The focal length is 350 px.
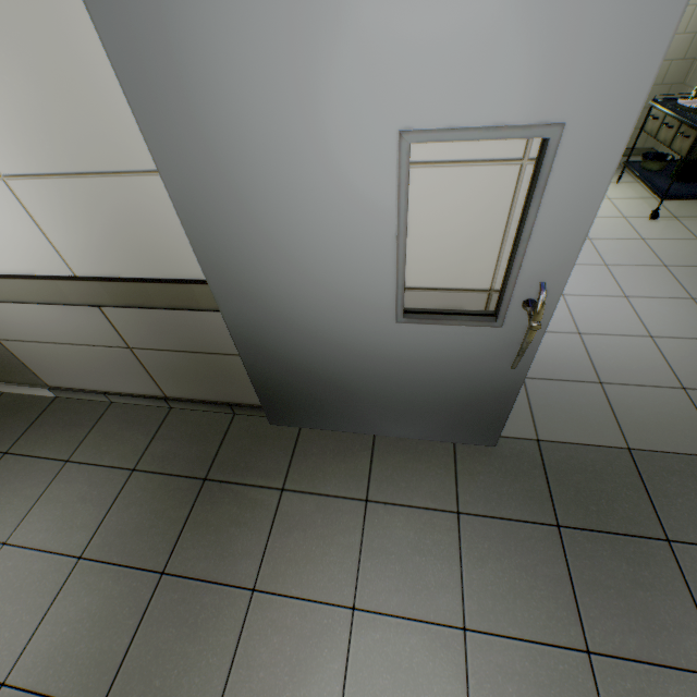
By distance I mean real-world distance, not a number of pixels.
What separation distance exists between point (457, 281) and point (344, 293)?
0.47 meters

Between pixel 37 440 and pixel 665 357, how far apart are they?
452 cm

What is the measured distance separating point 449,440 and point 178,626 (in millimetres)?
1692

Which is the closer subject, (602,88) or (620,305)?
(602,88)

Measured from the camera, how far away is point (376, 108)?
0.99 meters

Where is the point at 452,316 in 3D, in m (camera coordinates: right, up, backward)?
(0.45, 0.14, -1.49)

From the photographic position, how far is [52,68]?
3.67 ft

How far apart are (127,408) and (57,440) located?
471mm

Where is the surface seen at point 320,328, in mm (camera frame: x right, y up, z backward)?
(-131, 95, -1648)

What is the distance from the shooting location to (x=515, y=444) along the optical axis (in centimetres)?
214

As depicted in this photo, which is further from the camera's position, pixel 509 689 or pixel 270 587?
pixel 270 587

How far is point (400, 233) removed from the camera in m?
1.24

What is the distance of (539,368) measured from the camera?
254 cm

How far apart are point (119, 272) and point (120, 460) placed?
1304 millimetres

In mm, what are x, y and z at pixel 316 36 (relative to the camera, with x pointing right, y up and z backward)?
(-83, 805, -899)

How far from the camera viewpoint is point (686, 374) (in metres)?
2.40

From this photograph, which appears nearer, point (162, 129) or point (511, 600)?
point (162, 129)

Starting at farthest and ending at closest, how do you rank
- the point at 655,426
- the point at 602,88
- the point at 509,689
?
the point at 655,426, the point at 509,689, the point at 602,88

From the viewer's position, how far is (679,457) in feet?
6.57

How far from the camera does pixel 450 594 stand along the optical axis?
64.8 inches

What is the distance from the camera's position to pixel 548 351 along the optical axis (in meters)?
2.65

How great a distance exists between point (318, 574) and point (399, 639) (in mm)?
453

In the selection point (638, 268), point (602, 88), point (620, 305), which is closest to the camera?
point (602, 88)
